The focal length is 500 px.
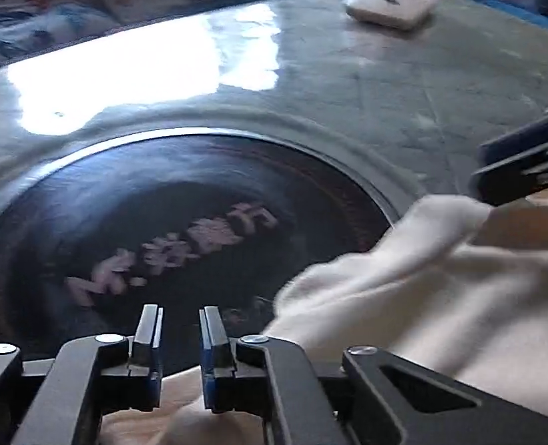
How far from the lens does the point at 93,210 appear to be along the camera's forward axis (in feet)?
0.87

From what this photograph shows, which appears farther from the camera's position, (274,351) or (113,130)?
(113,130)

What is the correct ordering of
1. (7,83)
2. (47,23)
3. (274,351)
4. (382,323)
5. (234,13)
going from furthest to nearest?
1. (47,23)
2. (234,13)
3. (7,83)
4. (382,323)
5. (274,351)

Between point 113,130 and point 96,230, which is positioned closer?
point 96,230

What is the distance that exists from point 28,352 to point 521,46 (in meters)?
0.57

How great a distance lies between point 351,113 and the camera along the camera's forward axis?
1.164 ft

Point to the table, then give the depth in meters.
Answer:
(137,68), 0.419 meters

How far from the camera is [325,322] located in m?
0.18

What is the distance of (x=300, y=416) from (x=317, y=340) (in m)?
0.10

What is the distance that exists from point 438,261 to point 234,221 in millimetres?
109

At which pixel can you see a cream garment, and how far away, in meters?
[511,295], 0.188 meters

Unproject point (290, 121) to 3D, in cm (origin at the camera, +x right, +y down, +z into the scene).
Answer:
(1.3, -7.0, 34.4)

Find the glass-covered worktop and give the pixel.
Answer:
(244,61)

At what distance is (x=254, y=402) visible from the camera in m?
0.10

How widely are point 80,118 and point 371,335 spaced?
10.74 inches

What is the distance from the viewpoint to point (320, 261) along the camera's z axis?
242 mm

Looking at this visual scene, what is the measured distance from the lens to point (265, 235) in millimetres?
255

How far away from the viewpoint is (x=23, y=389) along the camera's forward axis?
8.3cm

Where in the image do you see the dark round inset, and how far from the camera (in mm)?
[177, 221], 260 mm

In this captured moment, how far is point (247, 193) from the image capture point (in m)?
0.28

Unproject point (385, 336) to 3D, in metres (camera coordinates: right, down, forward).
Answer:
(0.042, 0.042, 0.179)
